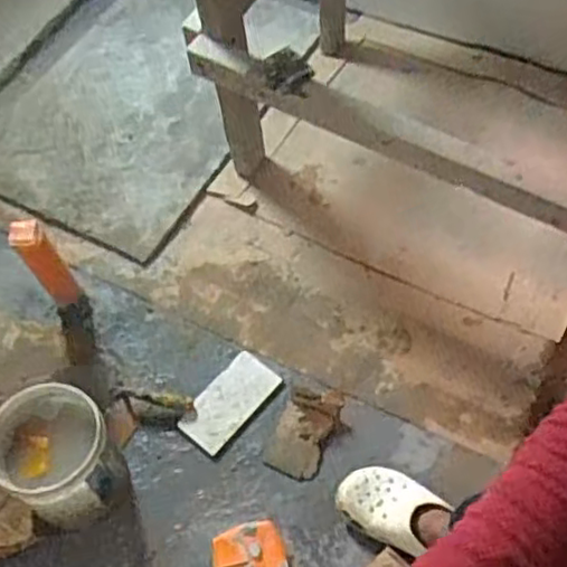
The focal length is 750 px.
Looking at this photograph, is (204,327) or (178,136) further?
(178,136)

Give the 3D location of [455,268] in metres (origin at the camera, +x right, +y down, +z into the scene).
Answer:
(0.349, -0.029, 1.521)

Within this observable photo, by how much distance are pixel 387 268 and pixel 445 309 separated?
149 mm

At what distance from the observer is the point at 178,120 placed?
1810mm

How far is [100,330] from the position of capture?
148.8 cm

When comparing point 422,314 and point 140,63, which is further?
point 140,63

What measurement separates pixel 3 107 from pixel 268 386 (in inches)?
37.92

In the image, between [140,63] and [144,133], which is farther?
[140,63]

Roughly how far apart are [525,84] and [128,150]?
0.872 metres

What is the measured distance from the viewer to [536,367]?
1.387 m

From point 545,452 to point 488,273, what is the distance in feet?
3.887

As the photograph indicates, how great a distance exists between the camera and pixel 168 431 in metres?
1.377

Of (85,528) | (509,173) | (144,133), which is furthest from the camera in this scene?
(144,133)

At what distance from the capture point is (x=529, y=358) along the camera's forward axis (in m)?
1.397

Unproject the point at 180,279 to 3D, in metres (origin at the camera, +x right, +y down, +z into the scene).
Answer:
(-0.212, -0.009, 1.561)

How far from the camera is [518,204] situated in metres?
1.138

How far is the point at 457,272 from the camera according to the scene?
1.516 metres

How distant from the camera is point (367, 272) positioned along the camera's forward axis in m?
1.531

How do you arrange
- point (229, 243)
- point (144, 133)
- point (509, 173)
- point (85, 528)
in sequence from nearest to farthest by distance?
point (509, 173) < point (85, 528) < point (229, 243) < point (144, 133)

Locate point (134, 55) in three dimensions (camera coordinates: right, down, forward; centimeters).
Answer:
(-38.1, -58.5, 195.2)

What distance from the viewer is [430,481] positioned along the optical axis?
1.288 meters

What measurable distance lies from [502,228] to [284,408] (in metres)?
0.604

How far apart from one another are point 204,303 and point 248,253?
0.144m
